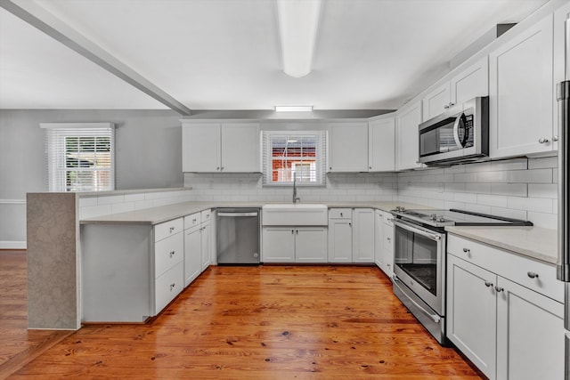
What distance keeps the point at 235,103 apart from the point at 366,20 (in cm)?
258

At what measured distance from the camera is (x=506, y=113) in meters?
1.83

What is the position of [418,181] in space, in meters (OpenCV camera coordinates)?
(1.84, -0.11, 3.90)

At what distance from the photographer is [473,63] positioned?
2.15m

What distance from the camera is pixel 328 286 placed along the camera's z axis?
318 cm

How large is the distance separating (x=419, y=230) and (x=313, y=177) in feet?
8.19

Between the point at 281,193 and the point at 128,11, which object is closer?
the point at 128,11

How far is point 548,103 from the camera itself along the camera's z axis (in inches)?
60.2

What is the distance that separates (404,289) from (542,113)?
1762 millimetres

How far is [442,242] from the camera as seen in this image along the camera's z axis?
6.59ft

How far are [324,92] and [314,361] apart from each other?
10.3 ft

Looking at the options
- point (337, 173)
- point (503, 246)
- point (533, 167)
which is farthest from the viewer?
point (337, 173)

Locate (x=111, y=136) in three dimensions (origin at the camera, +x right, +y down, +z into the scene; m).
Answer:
(-2.90, -0.89, 4.74)

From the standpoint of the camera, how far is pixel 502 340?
1.46m

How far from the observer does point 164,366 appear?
181 cm

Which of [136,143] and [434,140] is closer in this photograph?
[434,140]

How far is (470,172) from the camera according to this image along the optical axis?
273cm

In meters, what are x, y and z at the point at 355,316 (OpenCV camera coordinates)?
(0.62, 1.10, 2.46)

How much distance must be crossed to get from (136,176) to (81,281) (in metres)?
2.77

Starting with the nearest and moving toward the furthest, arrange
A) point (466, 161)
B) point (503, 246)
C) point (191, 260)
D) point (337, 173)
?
point (503, 246) → point (466, 161) → point (191, 260) → point (337, 173)

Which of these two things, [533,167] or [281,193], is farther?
[281,193]

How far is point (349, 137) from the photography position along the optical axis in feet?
14.1

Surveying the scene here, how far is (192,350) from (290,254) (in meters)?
2.09
